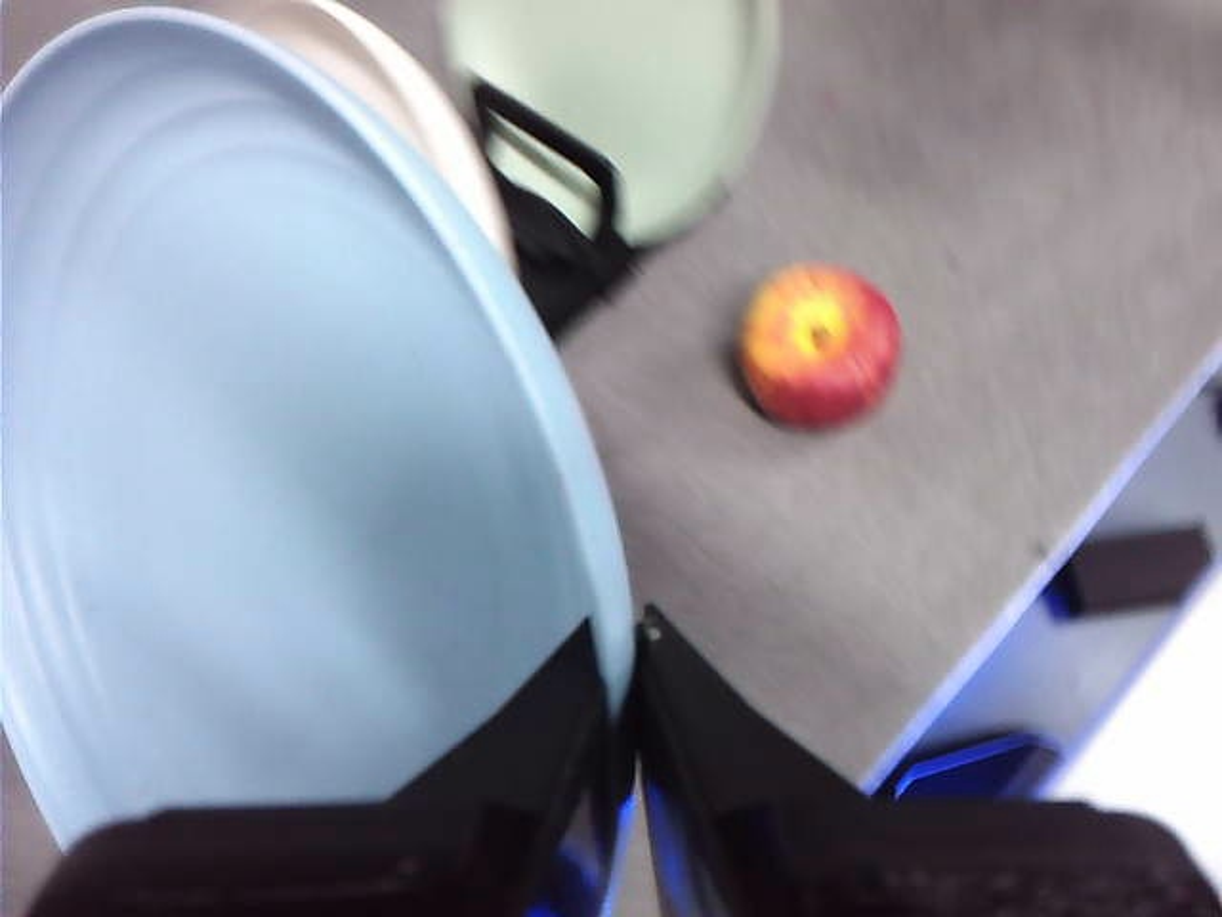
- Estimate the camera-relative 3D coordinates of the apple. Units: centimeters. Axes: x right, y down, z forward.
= (9.2, -5.9, 40.6)
